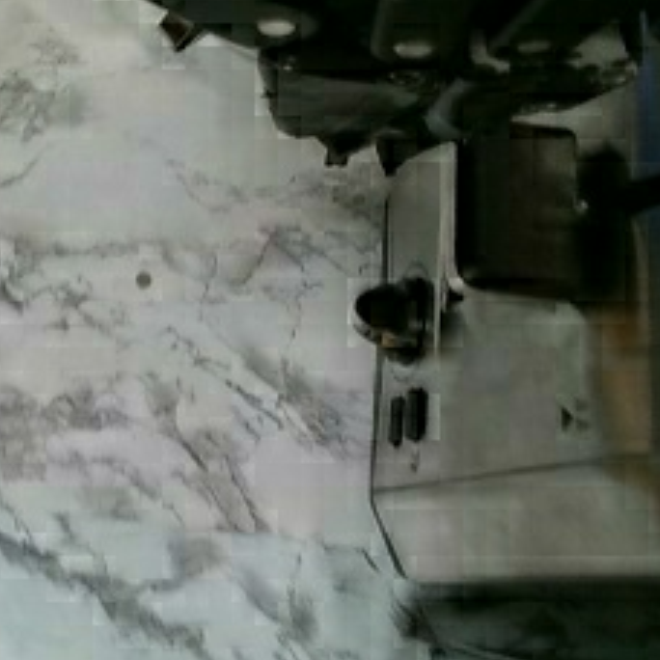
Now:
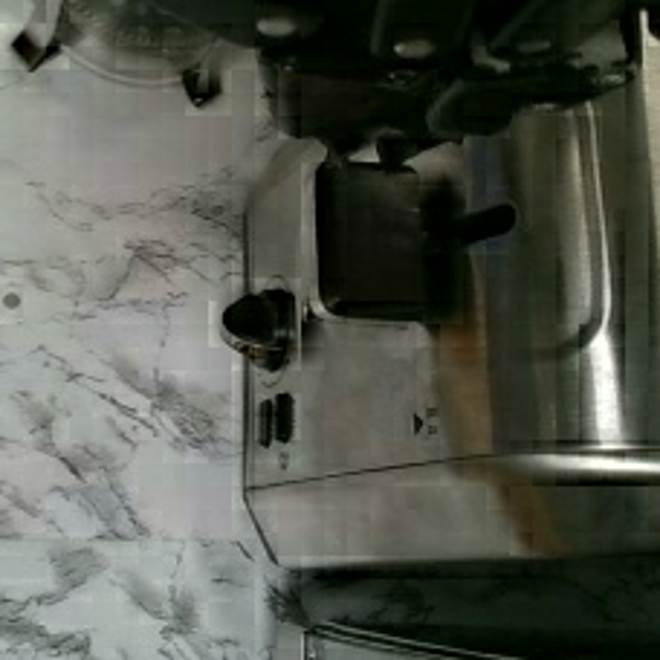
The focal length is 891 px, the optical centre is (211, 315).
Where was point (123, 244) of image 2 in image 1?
[257, 229]
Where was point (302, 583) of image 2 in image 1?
[432, 602]
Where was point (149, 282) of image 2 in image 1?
[282, 269]
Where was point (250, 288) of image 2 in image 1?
[388, 278]
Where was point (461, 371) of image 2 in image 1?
[619, 360]
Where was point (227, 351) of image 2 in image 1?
[360, 348]
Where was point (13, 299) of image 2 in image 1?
[145, 279]
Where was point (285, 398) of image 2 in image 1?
[418, 393]
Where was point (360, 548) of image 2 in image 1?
[497, 561]
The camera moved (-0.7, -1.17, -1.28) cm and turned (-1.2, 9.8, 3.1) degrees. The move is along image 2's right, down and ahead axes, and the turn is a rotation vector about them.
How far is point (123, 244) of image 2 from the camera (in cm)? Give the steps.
In image 1: (257, 229)
Lens distortion: small
Without the rotation = (257, 229) rotated by (1.2, -9.8, -3.1) degrees = (99, 211)
Shift in y = 211 - 244 = -33 px
Pixels from centre = 211 - 315 = -104 px
Depth = (focal length * move down - pixels from centre * move ahead) / shift = (891 * (-1.17) - (-104) * (-1.28)) / (-33) = (-1042.47 - 133.12) / (-33) = -1175.59 / (-33) = 35.6 cm
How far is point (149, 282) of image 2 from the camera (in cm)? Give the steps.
In image 1: (282, 269)
Lens distortion: small
Without the rotation = (282, 269) rotated by (1.2, -9.8, -3.1) degrees = (126, 251)
Shift in y = 251 - 282 = -31 px
Pixels from centre = 251 - 315 = -64 px
Depth = (focal length * move down - pixels from centre * move ahead) / shift = (891 * (-1.17) - (-64) * (-1.28)) / (-31) = (-1042.47 - 81.92) / (-31) = -1124.39 / (-31) = 36.3 cm
